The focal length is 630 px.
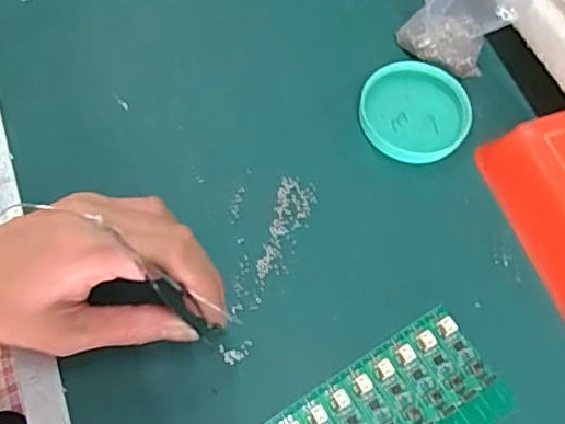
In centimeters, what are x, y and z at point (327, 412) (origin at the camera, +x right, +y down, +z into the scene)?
(2.3, 10.0, 32.6)

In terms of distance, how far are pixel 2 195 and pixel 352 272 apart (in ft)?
0.668

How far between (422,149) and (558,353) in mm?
137

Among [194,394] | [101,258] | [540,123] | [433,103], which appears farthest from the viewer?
[433,103]

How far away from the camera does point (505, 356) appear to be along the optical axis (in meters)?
0.347

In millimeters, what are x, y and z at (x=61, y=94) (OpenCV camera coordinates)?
(-139, -74, 389)

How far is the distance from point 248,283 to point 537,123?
0.185 metres

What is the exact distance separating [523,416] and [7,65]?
0.364 meters

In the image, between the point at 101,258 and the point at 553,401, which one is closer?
the point at 101,258

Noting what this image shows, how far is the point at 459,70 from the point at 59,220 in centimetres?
27.1

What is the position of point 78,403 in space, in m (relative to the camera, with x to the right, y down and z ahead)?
(-0.102, 0.095, 0.316)

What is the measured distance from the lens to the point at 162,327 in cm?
29.5

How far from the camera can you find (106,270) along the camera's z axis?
0.902 ft

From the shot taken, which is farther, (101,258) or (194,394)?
(194,394)

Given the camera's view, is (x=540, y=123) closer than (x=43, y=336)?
No

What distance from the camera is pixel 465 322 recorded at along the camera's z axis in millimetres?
353

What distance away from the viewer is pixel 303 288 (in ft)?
1.159

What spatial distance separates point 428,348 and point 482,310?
4.0 centimetres

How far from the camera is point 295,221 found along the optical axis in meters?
0.368

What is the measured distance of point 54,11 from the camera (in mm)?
411

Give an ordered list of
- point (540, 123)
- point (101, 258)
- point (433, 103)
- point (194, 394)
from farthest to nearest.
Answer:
point (433, 103) → point (540, 123) → point (194, 394) → point (101, 258)

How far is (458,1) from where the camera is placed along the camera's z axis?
0.395m

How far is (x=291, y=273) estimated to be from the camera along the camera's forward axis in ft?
1.169
